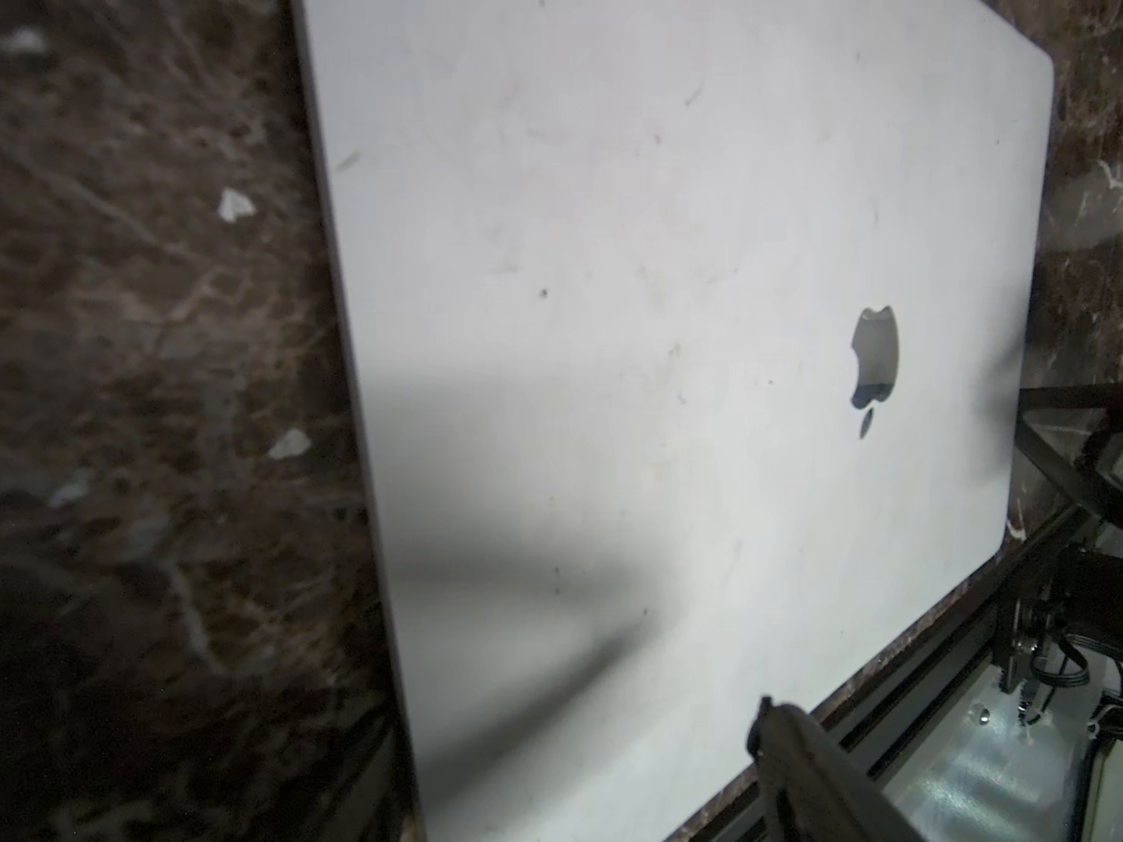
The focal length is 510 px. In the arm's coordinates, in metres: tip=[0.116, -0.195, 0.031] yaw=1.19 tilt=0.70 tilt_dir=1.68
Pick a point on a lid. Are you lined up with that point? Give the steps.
Lid: pixel (652, 394)
Where the gripper would land if it went straight down: (536, 683)
Offset right in the picture ~ 0.027 m
Offset up in the picture ~ 0.056 m
Picture right, in the arm's axes = (cos(yaw), sin(yaw)) = (cos(1.19), sin(1.19)) = (0.372, 0.928)
Picture up, in the arm's axes = (-sin(yaw), cos(yaw)) = (-0.928, 0.372)
Move = offset right * picture right + offset up * picture up = 0.027 * (0.372, 0.928) + 0.056 * (-0.928, 0.372) = (-0.042, 0.046) m
Goal = tip + move = (0.116, -0.195) + (-0.042, 0.046) = (0.074, -0.149) m
Length of the move = sqrt((-0.042)**2 + 0.046**2) = 0.062 m
Lined up (within 0.02 m)? 0.062 >= 0.02, so no
